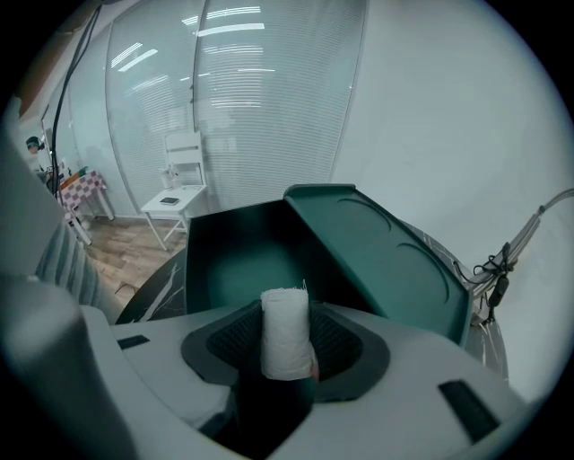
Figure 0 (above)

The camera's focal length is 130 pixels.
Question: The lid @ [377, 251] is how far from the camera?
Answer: About 13 cm.

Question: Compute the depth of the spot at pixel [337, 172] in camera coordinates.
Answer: Approximately 103 cm.

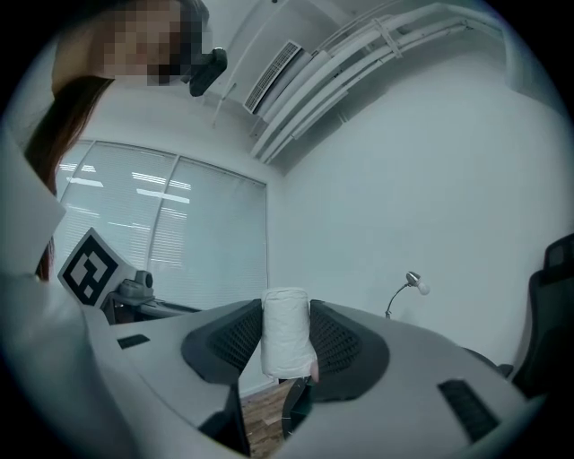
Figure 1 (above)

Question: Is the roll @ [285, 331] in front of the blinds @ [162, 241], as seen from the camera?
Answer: yes

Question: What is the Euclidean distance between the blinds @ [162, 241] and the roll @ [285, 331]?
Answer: Straight line: 125 cm.

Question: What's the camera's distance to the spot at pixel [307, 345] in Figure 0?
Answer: The spot at pixel [307, 345] in Figure 0 sits about 9 cm away.

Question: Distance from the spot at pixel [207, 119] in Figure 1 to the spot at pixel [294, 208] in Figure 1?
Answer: ~174 cm

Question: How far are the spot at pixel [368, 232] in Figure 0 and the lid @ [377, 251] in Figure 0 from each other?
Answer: Roughly 3 cm in a straight line.

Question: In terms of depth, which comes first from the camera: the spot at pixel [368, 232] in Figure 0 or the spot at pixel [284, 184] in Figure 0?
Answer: The spot at pixel [368, 232] in Figure 0 is nearer.

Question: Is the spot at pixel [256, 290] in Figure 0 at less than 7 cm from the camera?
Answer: no

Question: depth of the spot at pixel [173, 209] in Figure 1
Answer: Estimated at 96 cm.

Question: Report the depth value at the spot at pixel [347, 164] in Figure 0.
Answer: That's 97 cm.

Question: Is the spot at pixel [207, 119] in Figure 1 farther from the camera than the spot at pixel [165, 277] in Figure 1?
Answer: yes

